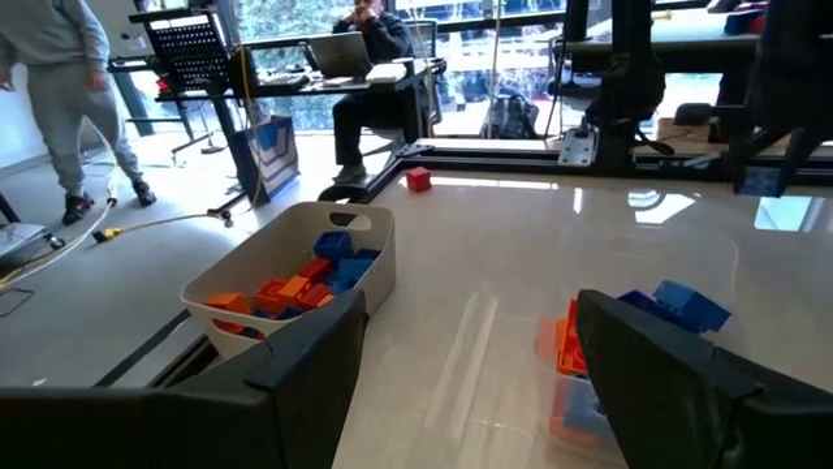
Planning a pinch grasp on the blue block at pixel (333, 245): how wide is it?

Approximately 0.042 meters.

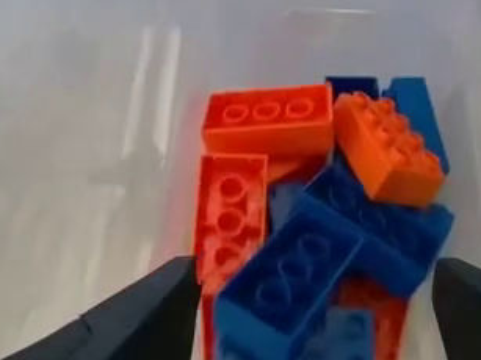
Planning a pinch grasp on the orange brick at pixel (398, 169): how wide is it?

Approximately 0.034 meters.

